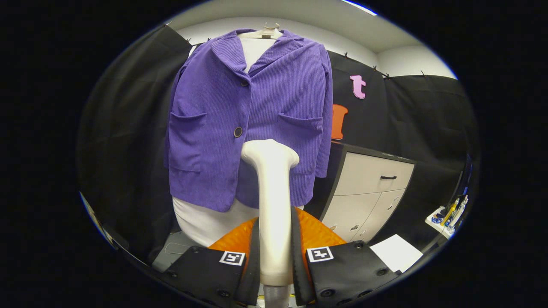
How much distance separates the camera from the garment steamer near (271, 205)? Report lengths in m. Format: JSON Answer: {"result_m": 0.122}
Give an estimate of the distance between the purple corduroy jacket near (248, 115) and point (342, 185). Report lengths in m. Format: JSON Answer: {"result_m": 0.340}
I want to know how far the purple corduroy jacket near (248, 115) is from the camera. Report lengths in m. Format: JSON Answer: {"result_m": 0.264}
